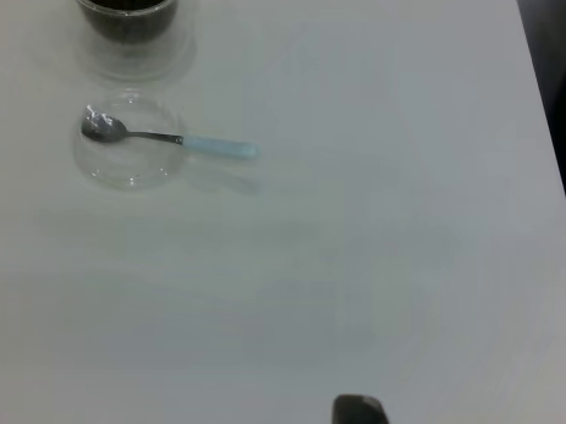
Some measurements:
Depth to the spoon seen at [172, 138], please.
A) 0.288 m
B) 0.563 m
C) 0.147 m
D) 1.101 m
Answer: B
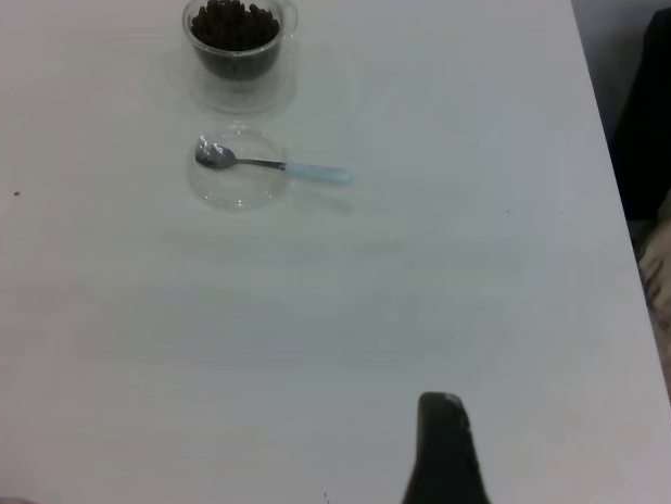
Depth to the cup lid seen at [240, 186], please.
A) 0.553 m
B) 0.787 m
Answer: A
